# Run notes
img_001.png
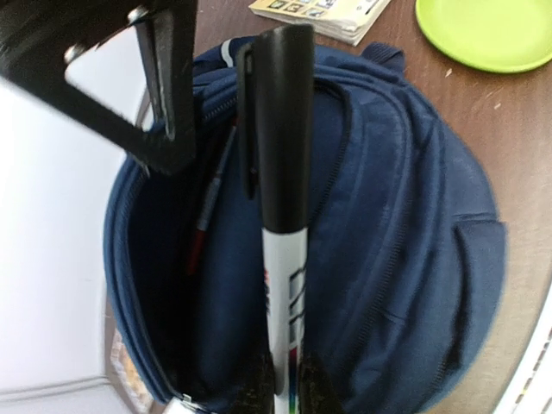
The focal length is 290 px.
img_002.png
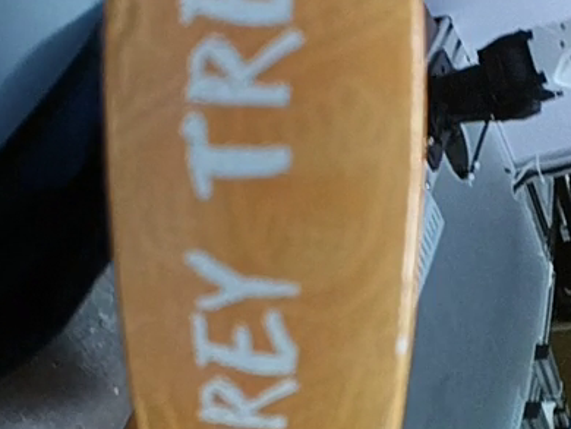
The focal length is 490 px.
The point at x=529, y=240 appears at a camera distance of 783 mm.
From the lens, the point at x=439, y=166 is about 534 mm away.
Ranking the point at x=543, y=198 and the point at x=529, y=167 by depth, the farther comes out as the point at x=543, y=198.
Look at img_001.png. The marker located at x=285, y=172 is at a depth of 52 mm.
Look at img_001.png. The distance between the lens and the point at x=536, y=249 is 166 mm.
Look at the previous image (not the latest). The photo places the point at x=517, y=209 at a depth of 178 mm.
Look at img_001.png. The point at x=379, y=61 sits 238 mm from the camera.
